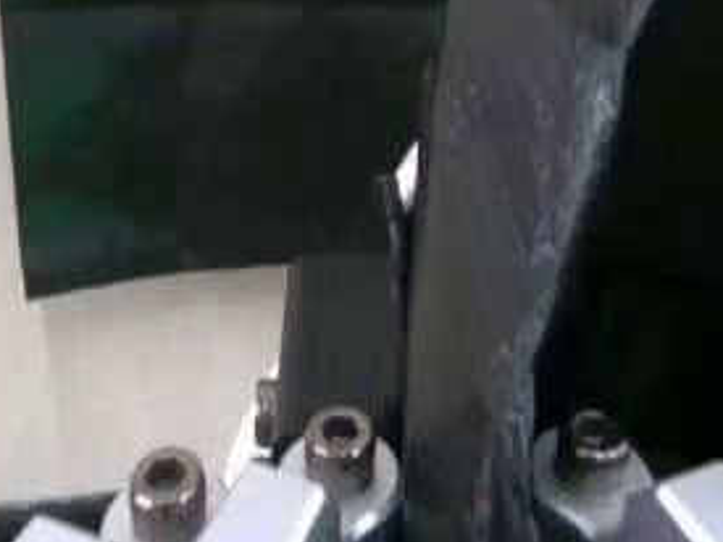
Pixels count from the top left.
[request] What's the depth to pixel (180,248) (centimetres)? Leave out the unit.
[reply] 46.3
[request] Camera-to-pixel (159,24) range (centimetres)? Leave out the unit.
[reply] 41.4
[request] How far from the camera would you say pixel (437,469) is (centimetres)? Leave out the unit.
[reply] 8.8
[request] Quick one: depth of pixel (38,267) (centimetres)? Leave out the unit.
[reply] 43.8
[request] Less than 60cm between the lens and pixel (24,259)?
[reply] yes
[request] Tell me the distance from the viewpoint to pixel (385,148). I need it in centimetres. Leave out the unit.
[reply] 47.6
